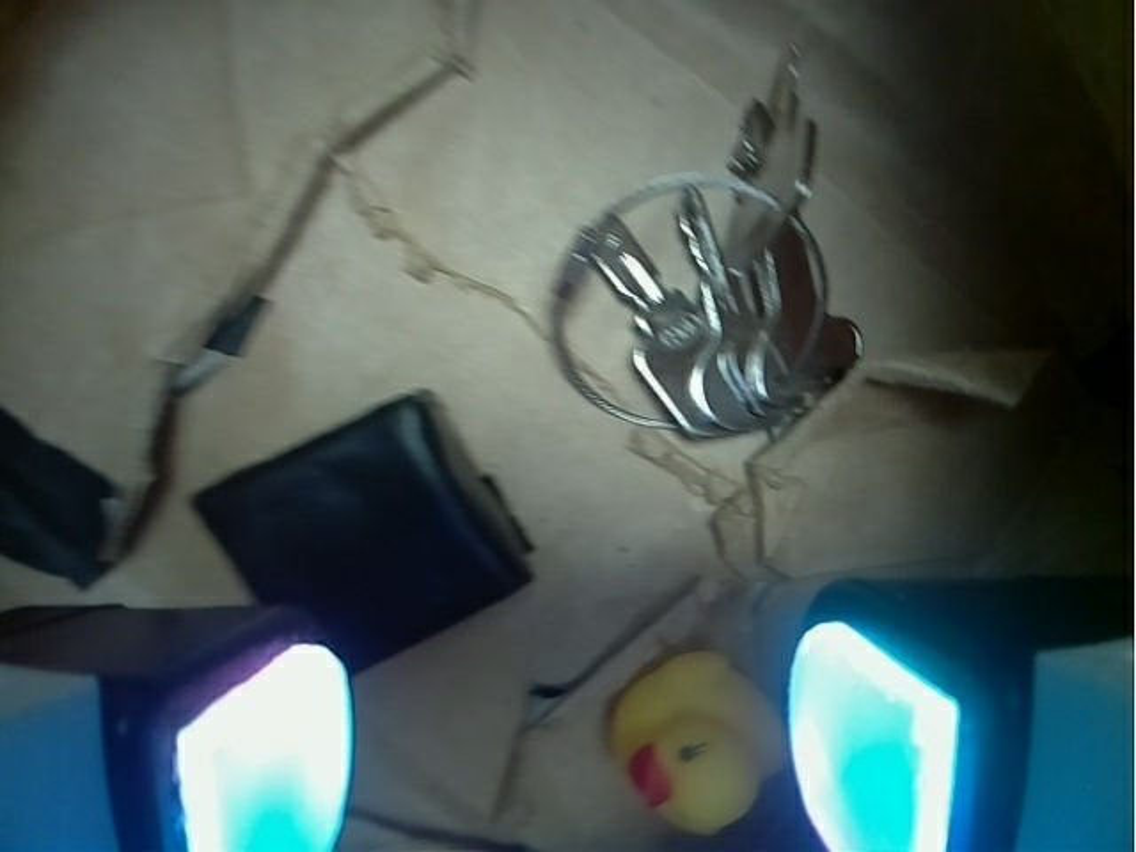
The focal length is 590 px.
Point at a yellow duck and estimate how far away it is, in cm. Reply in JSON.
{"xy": [696, 741], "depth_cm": 10.5}
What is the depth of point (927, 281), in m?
0.119
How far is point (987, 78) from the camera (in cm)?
10.5
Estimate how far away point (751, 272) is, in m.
0.118
